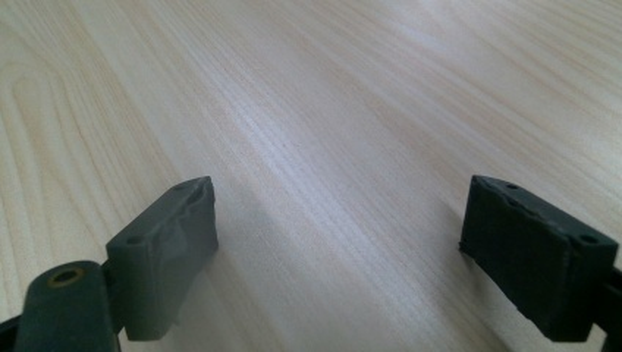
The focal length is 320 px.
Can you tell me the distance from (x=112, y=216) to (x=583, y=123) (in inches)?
7.16

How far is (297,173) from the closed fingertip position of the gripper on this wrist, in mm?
17

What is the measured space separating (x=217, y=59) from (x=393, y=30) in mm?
85

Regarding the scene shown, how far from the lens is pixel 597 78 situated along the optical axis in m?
0.14

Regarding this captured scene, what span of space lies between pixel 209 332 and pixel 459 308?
75mm

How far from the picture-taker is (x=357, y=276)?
0.10 m

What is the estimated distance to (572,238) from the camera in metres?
0.06

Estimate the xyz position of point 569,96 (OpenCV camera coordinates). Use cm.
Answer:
(11.0, -3.4, 13.3)

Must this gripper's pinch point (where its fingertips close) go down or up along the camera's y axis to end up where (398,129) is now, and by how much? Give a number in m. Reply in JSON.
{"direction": "up", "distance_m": 0.027}

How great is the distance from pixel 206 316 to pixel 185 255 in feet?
0.10

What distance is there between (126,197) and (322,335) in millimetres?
82

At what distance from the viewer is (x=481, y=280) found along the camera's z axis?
99mm

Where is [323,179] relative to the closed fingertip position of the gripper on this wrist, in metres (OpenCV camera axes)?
(-0.004, -0.007, 0.003)

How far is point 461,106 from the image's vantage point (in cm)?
13.1

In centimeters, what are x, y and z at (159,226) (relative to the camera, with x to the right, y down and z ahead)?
(-3.1, 1.0, 6.5)

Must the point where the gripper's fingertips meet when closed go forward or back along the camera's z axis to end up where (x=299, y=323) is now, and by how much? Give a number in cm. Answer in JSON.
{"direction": "back", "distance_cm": 1.9}

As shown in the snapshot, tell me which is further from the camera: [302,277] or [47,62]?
[47,62]

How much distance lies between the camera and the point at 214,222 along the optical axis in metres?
0.10

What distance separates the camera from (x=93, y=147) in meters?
0.12

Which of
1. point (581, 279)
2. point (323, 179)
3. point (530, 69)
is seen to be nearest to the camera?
point (581, 279)

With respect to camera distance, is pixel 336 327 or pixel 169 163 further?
pixel 169 163

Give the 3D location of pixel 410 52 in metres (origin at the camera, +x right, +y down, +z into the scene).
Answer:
(0.046, -0.058, 0.146)

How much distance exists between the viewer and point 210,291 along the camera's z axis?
98 mm

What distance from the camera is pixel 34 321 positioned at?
50 millimetres

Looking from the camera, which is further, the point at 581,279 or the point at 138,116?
the point at 138,116

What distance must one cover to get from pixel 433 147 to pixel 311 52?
7.0 centimetres

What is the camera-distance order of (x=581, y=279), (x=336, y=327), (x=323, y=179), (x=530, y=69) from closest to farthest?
(x=581, y=279) → (x=336, y=327) → (x=323, y=179) → (x=530, y=69)
